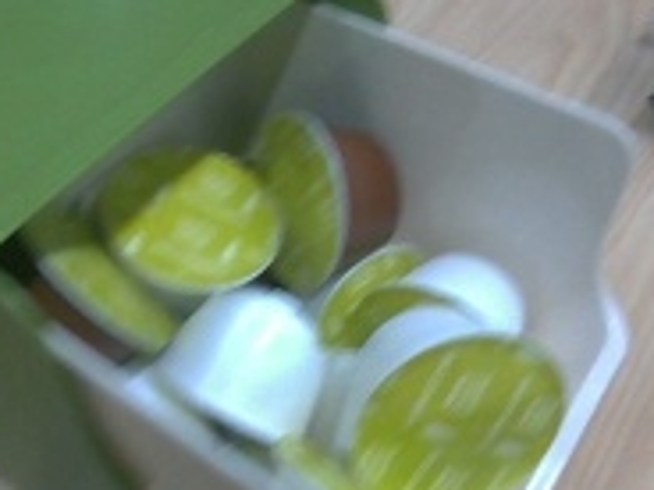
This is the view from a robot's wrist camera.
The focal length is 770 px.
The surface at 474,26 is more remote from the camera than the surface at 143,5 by 229 mm.
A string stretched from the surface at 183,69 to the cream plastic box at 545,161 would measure 107 mm.
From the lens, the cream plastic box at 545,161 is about 227 mm away.
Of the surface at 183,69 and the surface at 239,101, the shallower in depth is the surface at 183,69.
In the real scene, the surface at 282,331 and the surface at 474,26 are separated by 292 mm, point to point.
